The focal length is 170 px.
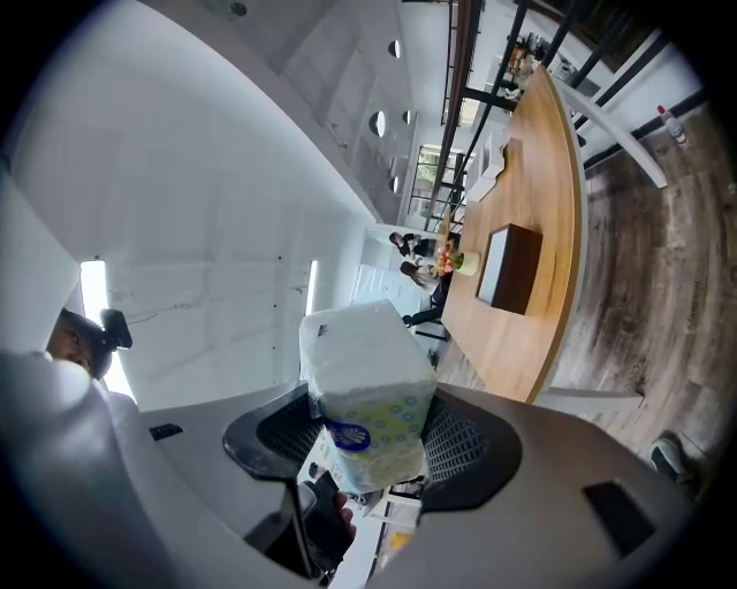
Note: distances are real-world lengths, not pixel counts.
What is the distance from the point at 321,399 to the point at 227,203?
10.460 ft

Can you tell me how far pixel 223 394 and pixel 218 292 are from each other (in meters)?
2.01

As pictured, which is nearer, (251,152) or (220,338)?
(251,152)

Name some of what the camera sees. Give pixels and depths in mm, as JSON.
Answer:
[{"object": "container", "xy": [513, 268], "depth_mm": 319}, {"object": "packet", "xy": [365, 385], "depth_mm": 71}]

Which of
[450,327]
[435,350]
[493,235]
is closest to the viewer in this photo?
[493,235]

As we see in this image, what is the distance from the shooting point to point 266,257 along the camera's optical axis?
9.943 ft

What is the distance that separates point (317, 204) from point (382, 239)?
1.78 metres

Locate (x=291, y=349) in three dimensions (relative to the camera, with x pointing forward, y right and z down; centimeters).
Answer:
(430.3, -204.7, 137.0)

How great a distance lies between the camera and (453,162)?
502.2cm

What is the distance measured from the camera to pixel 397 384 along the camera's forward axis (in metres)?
0.07

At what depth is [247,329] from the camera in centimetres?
296.3

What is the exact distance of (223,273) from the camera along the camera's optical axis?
2283mm

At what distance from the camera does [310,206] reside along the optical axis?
3.51m

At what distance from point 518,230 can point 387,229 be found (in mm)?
3782

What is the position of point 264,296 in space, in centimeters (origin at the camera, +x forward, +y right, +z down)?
(323.0, -213.1, -3.1)

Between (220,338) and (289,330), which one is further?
(289,330)

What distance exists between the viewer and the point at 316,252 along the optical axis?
429.4cm

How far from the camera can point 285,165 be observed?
1.75 metres
